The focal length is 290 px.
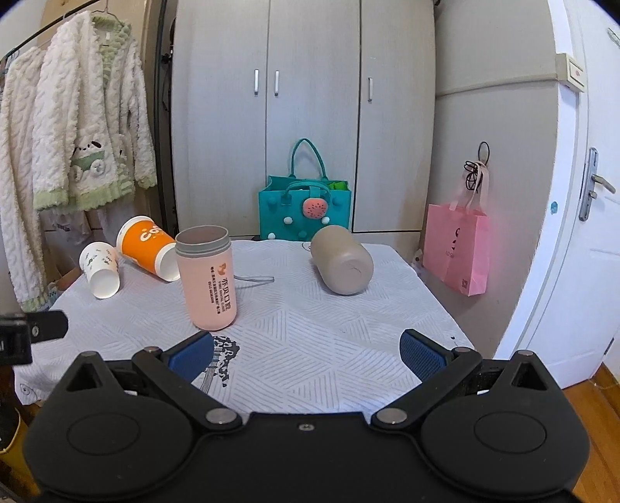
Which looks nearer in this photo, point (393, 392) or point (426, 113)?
point (393, 392)

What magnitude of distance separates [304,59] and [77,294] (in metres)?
1.028

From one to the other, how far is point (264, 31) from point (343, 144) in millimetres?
557

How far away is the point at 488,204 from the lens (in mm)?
805

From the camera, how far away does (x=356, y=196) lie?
45.41 inches

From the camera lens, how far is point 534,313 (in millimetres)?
694

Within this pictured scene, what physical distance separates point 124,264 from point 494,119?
3.628 feet

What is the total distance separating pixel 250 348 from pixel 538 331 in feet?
3.132

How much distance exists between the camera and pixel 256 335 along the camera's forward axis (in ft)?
1.076

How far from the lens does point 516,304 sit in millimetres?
685

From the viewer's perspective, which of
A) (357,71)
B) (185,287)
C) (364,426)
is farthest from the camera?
(357,71)

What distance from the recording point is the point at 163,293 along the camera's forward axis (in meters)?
0.394

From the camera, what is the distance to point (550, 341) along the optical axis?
75.3cm

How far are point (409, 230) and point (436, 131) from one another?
483 millimetres

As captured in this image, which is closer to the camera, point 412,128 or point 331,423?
point 331,423

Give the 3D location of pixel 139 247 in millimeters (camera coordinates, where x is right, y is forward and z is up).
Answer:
(-275, 414, 35)

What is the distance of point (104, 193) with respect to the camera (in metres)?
0.664

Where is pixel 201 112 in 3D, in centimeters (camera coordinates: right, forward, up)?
(-38.6, 88.7, 57.2)

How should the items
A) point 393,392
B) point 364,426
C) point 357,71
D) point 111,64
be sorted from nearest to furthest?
point 364,426 < point 393,392 < point 111,64 < point 357,71

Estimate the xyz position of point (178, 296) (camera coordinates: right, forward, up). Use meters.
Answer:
(-0.188, 0.388, -0.040)

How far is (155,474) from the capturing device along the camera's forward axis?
0.120 ft

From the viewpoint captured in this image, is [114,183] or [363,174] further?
[363,174]

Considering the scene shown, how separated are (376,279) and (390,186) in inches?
32.27
